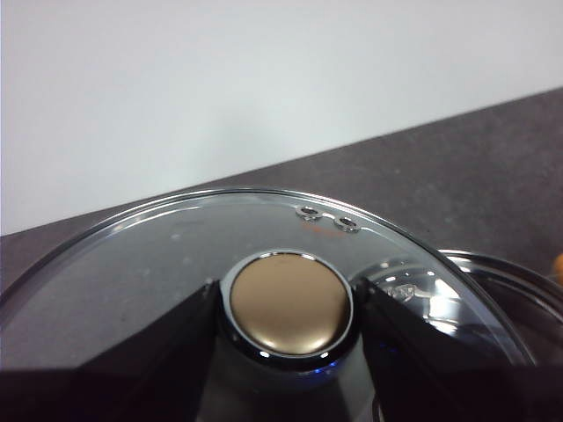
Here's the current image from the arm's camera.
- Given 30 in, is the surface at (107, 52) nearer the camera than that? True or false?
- true
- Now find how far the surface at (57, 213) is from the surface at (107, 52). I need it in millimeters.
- 337 mm
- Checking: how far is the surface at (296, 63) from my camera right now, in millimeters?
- 701 mm
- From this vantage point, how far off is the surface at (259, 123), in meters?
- 0.756 m
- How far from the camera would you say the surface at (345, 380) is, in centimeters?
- 13.4 cm
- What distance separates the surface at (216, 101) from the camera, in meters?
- 0.709 m
